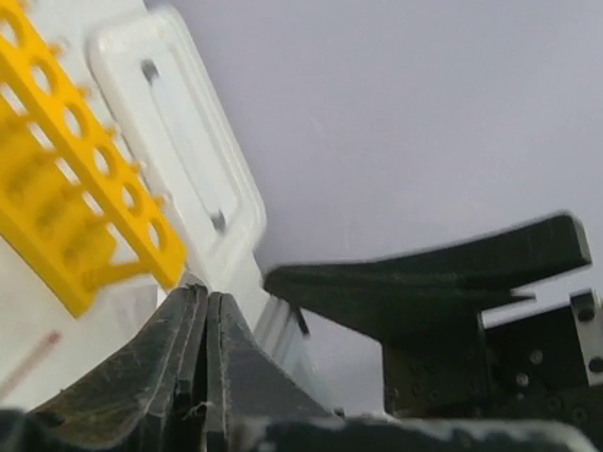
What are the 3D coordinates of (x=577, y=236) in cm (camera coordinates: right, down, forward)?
(10.2, 0.4, 24.8)

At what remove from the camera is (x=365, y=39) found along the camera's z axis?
71.6 cm

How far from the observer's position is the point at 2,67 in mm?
315

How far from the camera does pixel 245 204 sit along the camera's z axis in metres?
0.777

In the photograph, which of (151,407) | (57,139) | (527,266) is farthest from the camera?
(57,139)

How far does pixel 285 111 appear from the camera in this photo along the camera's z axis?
0.768 m

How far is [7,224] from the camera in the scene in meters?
0.392

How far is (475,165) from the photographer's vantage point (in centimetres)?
75.9

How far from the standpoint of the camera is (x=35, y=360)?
39.8 centimetres

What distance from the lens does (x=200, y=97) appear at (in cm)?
73.5

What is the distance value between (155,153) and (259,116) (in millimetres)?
205

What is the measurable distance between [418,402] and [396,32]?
0.527 metres

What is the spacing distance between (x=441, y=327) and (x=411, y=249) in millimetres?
547

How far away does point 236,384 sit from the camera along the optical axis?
86 mm

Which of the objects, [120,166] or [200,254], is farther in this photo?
[200,254]

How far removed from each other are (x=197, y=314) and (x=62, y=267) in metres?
0.342

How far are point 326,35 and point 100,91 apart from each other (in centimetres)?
28.3

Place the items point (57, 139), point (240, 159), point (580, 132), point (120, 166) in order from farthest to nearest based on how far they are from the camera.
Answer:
point (240, 159) → point (580, 132) → point (120, 166) → point (57, 139)

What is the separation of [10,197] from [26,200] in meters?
0.014

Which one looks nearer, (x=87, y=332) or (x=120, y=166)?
(x=120, y=166)

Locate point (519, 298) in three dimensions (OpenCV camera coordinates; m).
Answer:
(0.086, 0.029, 0.260)

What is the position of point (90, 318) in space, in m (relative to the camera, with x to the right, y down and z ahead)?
(-0.161, 0.071, 0.463)
